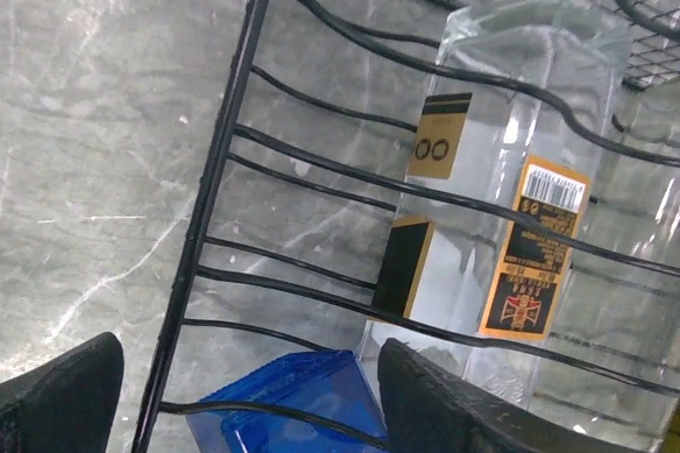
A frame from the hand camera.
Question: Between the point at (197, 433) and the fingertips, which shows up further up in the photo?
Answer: the fingertips

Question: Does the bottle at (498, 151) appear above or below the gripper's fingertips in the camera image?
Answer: above

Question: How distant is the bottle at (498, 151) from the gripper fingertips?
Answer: 13.0 centimeters

